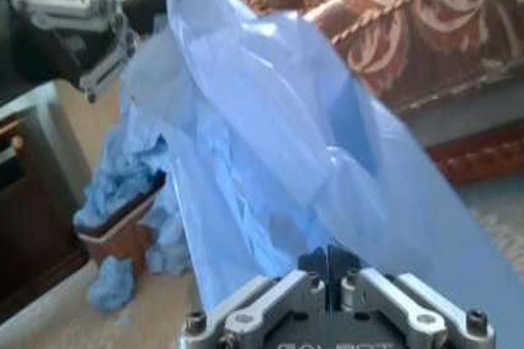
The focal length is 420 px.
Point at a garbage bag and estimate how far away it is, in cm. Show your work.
Location: (111, 291)
Opposite edges: (98, 275), (132, 295)
Apparent size = sqrt((132 - 98)**2 + (295 - 275)**2) = 39 px
Real size ~ 13.1 cm
Distance from the camera = focal length * real size / apparent size = 420 * 13.1 / 39 = 141.1 cm
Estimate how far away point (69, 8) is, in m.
0.273
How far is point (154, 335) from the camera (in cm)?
122.3
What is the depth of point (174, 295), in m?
1.364
